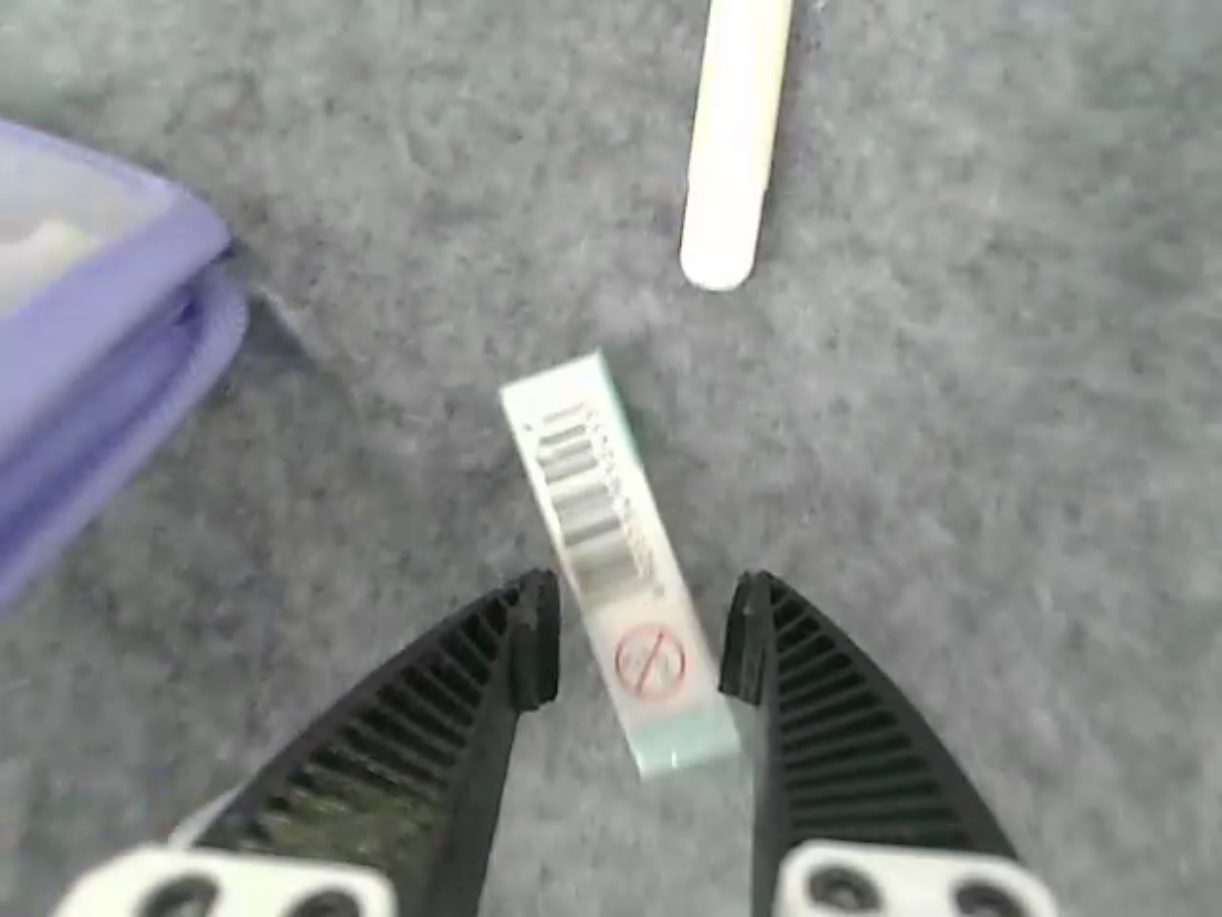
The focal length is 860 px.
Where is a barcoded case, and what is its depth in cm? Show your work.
Position in the image: (608, 543)
Edge pixels: (548, 371), (695, 765)
Size in the image = sqrt((695 - 548)^2 + (765 - 371)^2) = 421 px
True size ≈ 6.0 cm
Depth = focal length * true size / size in the image = 860 * 6.0 / 421 = 12.3 cm
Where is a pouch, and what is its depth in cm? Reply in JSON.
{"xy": [96, 363], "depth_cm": 9.9}
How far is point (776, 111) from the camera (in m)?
0.130
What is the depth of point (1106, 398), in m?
0.137
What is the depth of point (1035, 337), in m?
0.137
